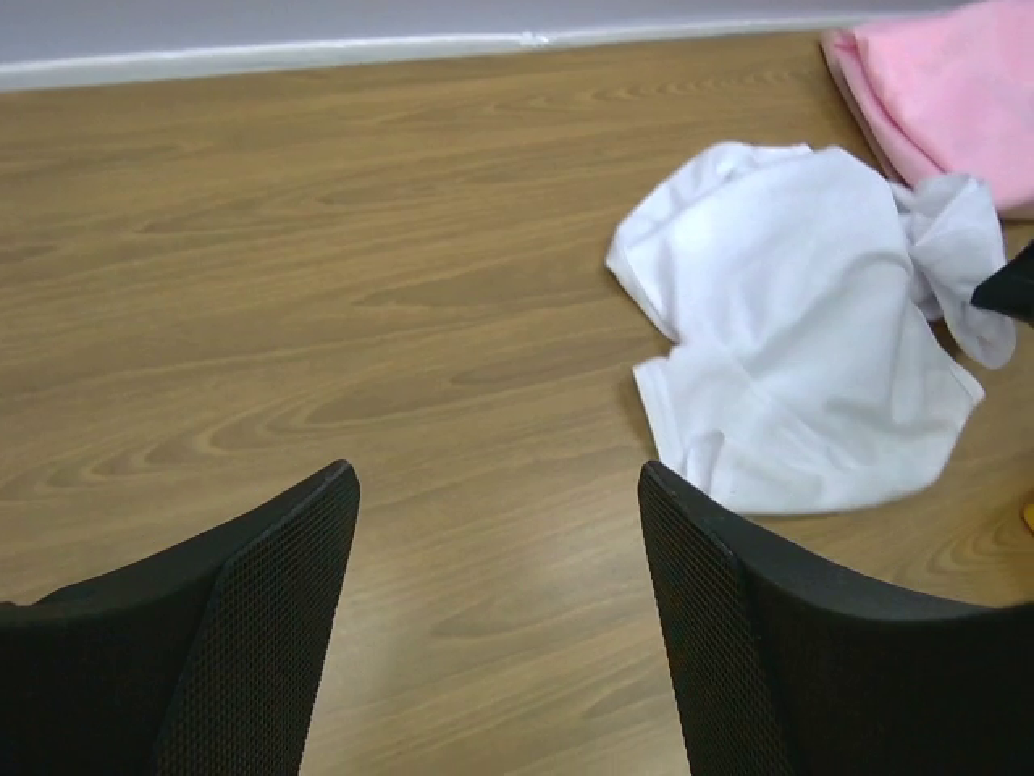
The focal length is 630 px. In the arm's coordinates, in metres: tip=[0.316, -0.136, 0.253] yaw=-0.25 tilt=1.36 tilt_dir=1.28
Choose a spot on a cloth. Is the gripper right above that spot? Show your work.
Cloth: pixel (805, 392)
Spot straight below the gripper: (443, 619)
Gap right in the picture ~ 0.243 m
Gap up in the picture ~ 0.153 m
Picture right, in the arm's axes = (cos(yaw), sin(yaw)) = (cos(-0.25), sin(-0.25)) = (0.969, -0.247)
Picture up, in the arm's axes = (-sin(yaw), cos(yaw)) = (0.247, 0.969)
Move = gap right * picture right + gap up * picture up = 0.243 * (0.969, -0.247) + 0.153 * (0.247, 0.969) = (0.273, 0.088) m
Target = tip + move = (0.316, -0.136) + (0.273, 0.088) = (0.589, -0.048) m
Length of the move = sqrt(0.273**2 + 0.088**2) = 0.287 m
Lined up (within 0.02 m)? 0.287 >= 0.02, so no
